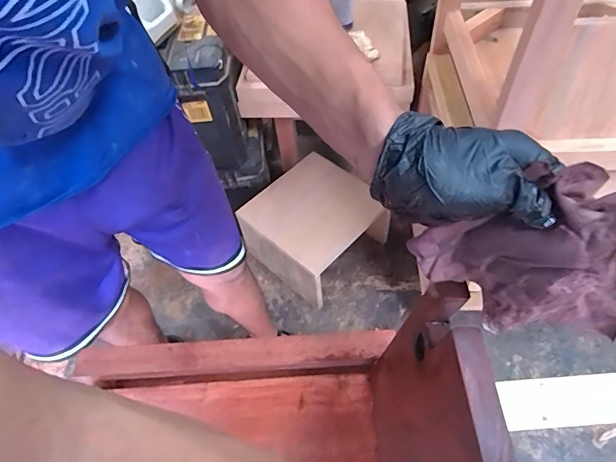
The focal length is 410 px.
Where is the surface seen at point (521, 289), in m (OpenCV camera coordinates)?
(0.160, 0.044, 0.302)

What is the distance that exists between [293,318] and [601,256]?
3.035ft

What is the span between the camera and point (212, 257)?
63.9 cm

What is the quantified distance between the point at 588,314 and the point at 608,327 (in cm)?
1.7

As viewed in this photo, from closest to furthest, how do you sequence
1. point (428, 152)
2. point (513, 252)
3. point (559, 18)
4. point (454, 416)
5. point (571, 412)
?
point (428, 152)
point (513, 252)
point (454, 416)
point (559, 18)
point (571, 412)

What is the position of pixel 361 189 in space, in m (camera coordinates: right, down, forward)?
(0.146, -0.113, 1.113)

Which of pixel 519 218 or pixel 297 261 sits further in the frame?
pixel 297 261

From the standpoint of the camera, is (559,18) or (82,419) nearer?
(82,419)

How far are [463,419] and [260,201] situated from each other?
34.26 inches

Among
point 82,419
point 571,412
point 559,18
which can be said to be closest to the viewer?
point 82,419

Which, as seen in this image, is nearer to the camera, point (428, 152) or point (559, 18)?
point (428, 152)

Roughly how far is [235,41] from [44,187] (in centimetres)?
26.7

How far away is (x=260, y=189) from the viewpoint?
112.3cm

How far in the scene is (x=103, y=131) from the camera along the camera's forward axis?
456 millimetres

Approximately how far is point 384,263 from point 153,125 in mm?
824

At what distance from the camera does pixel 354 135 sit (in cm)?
27.3

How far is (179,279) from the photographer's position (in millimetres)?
1211

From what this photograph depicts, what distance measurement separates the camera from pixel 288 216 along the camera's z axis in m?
1.098

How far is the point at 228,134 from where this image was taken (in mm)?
956

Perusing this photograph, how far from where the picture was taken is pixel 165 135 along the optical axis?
51.2 cm

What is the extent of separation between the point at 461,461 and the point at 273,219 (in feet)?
2.736

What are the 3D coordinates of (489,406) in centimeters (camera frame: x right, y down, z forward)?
(13.3, 12.9, 29.8)

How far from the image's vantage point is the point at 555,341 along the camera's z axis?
103.2 cm
